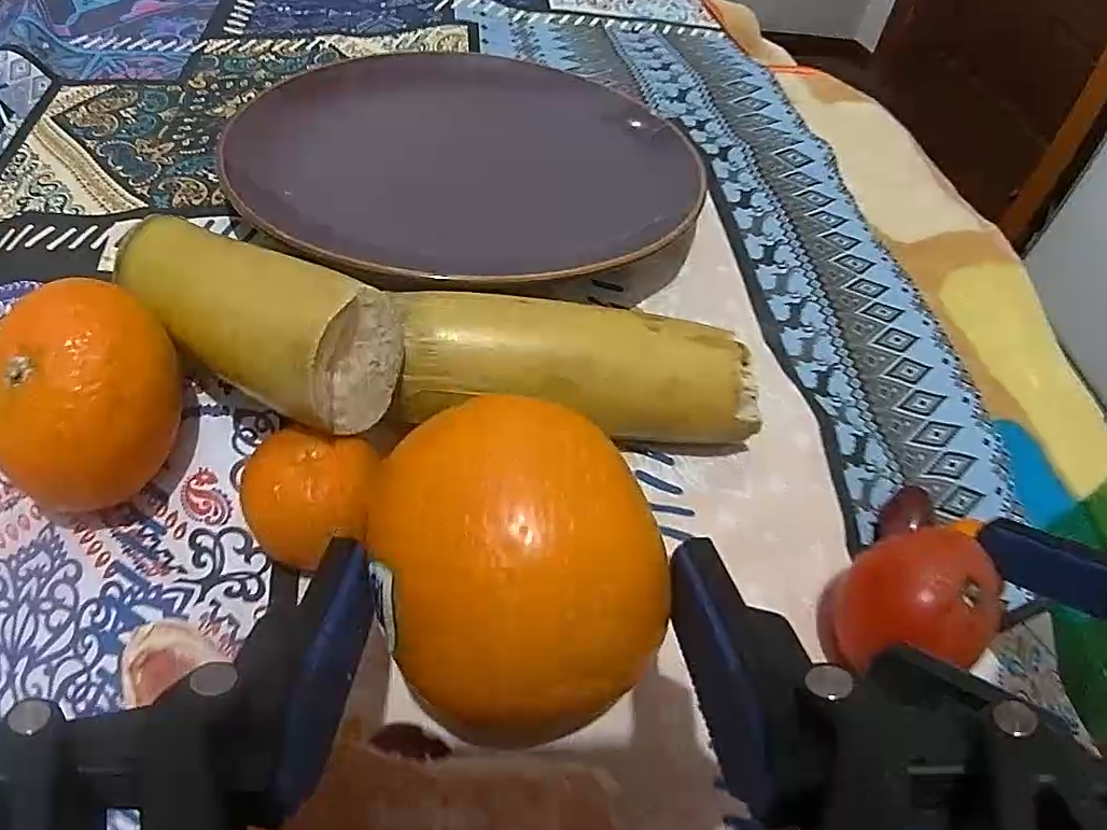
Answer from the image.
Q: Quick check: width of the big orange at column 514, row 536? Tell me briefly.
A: Just about 49 mm.
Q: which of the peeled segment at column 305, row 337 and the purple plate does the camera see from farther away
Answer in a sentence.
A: The purple plate is the more distant one.
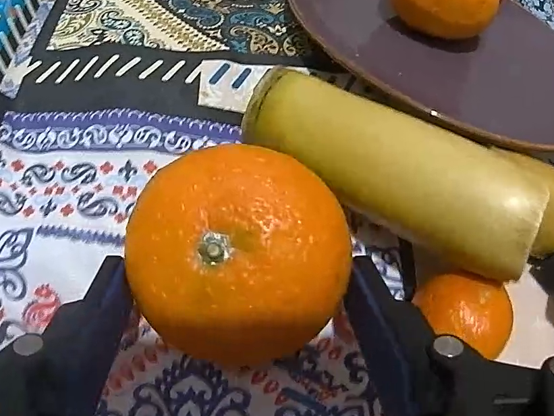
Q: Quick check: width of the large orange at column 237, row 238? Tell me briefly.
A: Just about 58 mm.
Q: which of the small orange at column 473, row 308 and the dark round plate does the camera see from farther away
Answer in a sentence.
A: The dark round plate is the more distant one.
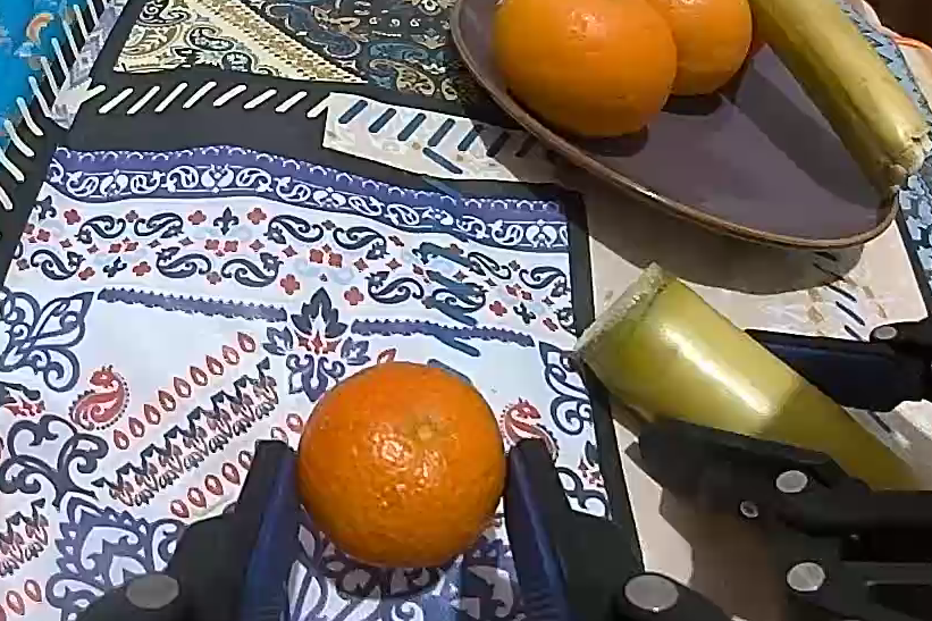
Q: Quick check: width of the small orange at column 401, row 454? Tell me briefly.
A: Just about 33 mm.
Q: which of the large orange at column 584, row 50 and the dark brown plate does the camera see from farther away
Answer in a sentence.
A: The dark brown plate is the more distant one.
